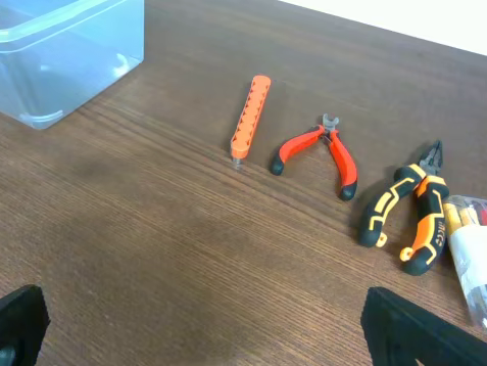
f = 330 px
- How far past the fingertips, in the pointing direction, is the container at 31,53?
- 20.6 centimeters
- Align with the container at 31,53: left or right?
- Left
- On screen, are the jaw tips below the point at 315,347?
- No
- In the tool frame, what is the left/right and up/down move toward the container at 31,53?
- 13.6 centimeters left; 5.4 centimeters up
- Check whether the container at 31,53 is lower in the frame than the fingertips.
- No
